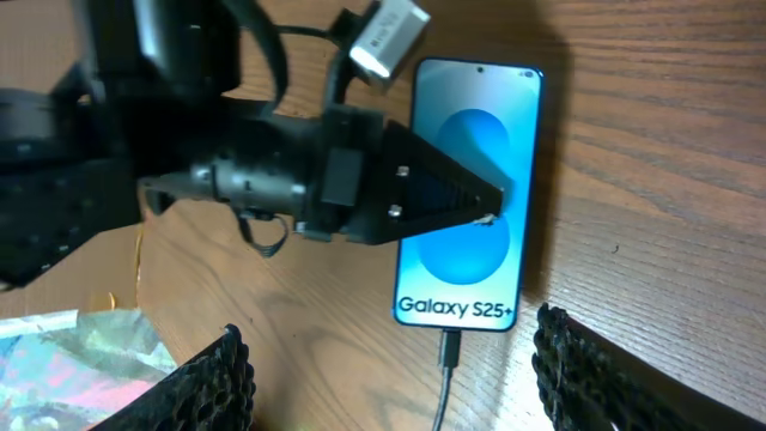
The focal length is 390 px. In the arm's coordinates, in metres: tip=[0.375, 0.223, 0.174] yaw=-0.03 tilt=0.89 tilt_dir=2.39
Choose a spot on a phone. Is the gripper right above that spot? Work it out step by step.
Phone: at (474, 97)
Where the gripper would land: (590, 298)
Offset right in the picture ≈ -0.037 m
Offset up in the picture ≈ 0.113 m
Picture right, in the arm's axes = (cos(yaw), sin(yaw)) = (cos(-0.03), sin(-0.03)) = (1.000, -0.030)
Picture up, in the arm's axes = (-sin(yaw), cos(yaw)) = (0.030, 1.000)
Move = offset right × picture right + offset up × picture up = -0.037 × (1.000, -0.030) + 0.113 × (0.030, 1.000) = (-0.034, 0.114) m
New position = tip + move = (0.375, 0.223) + (-0.034, 0.114) = (0.341, 0.337) m
Length of the move = √((-0.034)² + 0.114²) = 0.119 m
Lined up (within 0.02 m)? 0.119 ≥ 0.02, so no
